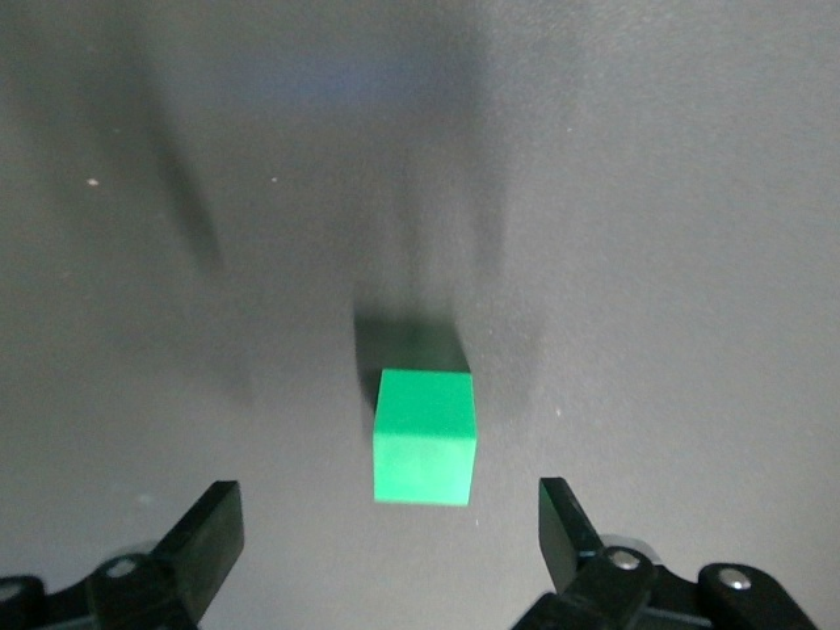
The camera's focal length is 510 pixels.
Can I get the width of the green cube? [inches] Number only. 1.3
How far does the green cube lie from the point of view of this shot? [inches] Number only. 6.9
